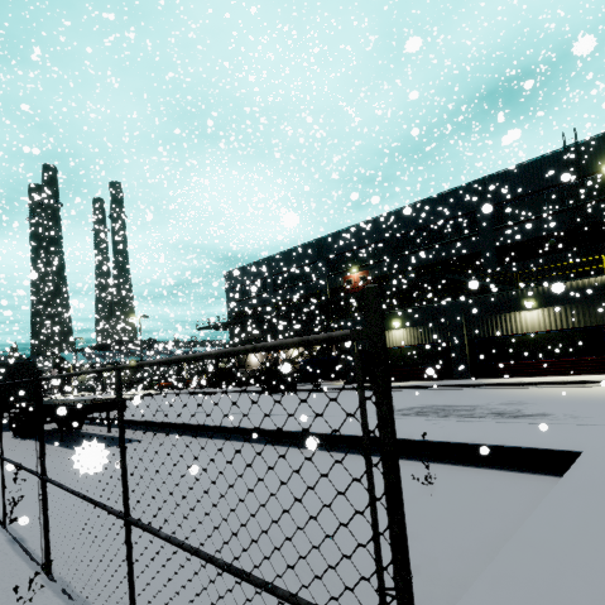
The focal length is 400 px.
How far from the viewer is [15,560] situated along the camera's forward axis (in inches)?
160

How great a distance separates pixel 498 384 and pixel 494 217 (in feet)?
54.5

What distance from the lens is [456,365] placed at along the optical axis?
1011 inches

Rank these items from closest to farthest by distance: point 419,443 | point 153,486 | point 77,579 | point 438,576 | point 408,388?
point 77,579 < point 438,576 < point 153,486 < point 419,443 < point 408,388

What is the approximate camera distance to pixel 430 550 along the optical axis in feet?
15.3

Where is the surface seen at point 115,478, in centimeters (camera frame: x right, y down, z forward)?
(-445, 418, 893)

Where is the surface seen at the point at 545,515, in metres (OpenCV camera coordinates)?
(2.59, 2.31, 4.36)

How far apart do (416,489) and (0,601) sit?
5.98 metres

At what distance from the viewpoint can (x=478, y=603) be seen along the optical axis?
2.87 metres

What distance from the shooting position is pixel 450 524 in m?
5.34

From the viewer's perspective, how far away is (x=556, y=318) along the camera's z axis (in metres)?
22.7

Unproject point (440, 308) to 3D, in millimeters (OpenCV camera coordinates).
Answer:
(8733, 550, 26853)

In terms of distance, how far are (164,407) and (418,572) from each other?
25.0 m

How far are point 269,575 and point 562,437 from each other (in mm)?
6790

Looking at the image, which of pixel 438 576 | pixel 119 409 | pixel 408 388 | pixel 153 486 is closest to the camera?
pixel 119 409

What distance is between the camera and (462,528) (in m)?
5.20

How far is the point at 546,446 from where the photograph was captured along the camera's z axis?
24.3ft

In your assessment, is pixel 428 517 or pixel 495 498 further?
pixel 495 498

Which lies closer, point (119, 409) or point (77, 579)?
point (119, 409)

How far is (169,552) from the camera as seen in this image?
14.0 ft

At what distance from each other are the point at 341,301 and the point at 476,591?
126 feet

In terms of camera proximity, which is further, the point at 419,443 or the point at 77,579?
the point at 419,443

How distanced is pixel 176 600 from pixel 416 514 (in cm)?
372
